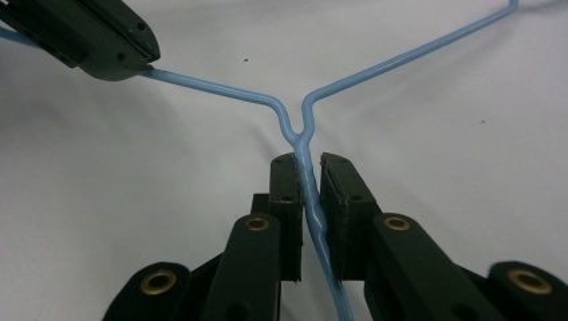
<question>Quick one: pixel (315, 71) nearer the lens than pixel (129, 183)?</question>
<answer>nope</answer>
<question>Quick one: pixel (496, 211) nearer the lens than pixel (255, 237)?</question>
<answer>nope</answer>
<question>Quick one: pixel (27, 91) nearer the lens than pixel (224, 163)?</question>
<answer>nope</answer>
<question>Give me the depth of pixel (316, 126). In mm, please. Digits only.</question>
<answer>139</answer>
